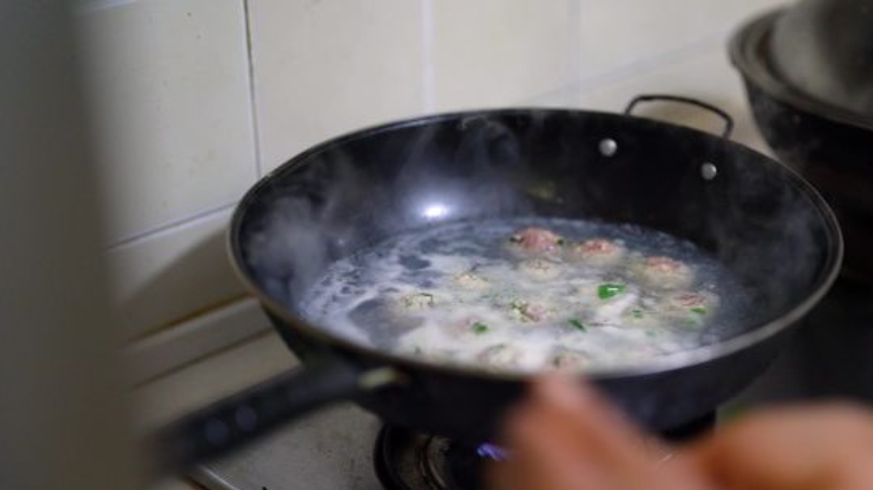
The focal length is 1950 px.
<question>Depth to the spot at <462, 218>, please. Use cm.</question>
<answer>125.2</answer>
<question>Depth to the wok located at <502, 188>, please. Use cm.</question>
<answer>126.1</answer>
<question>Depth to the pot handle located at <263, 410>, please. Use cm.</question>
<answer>90.2</answer>
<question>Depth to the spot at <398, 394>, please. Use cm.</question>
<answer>96.3</answer>
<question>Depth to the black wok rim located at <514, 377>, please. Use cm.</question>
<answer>92.7</answer>
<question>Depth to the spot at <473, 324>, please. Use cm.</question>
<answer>113.0</answer>
